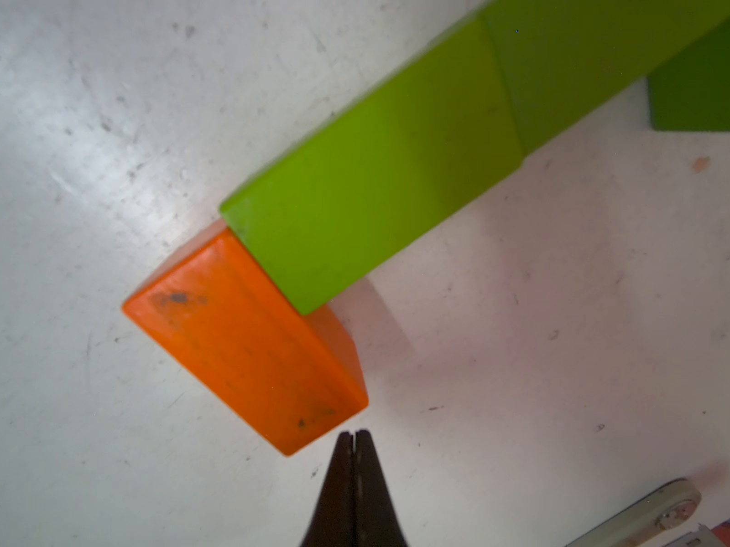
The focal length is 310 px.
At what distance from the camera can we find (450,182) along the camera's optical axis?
0.067m

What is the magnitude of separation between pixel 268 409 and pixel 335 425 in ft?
0.064

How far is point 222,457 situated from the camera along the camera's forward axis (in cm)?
12.5

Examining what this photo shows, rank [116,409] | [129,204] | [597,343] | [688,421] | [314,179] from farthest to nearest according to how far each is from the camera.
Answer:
[688,421] > [597,343] > [116,409] > [129,204] > [314,179]

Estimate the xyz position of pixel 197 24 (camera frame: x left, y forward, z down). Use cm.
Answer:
(4.0, 7.1, -5.5)

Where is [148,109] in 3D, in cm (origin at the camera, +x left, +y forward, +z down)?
(5.4, 7.6, -3.8)

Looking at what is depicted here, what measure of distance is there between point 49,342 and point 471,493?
197 mm

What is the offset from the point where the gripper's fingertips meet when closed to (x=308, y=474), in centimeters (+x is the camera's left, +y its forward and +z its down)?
(2.5, 4.3, 3.5)

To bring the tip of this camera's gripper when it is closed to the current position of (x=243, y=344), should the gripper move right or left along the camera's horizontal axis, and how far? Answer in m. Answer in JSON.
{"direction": "left", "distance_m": 0.028}

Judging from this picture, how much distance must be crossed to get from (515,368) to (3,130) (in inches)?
7.17

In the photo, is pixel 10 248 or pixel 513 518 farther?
pixel 513 518

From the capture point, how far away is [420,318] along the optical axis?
0.117 metres

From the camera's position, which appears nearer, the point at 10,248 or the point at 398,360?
the point at 10,248

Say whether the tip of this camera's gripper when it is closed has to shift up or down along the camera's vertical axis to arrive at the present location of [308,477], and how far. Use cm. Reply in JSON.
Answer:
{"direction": "down", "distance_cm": 3.6}

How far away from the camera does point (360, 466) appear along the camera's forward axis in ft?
0.252

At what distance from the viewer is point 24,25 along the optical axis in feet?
0.216

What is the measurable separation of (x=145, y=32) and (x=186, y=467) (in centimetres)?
13.8

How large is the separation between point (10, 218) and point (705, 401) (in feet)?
1.034

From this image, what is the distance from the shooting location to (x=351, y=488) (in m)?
0.070

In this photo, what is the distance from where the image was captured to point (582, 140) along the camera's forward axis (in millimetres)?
102

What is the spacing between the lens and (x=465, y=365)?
0.131 metres

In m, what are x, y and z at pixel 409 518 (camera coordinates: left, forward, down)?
(-0.024, 0.167, 0.124)

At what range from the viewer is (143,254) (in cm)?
8.9

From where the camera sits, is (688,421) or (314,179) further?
(688,421)

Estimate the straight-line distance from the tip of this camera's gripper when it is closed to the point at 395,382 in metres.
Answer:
0.036

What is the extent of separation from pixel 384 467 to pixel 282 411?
0.087 m

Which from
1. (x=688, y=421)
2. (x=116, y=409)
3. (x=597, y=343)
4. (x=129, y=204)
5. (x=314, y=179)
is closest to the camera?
(x=314, y=179)
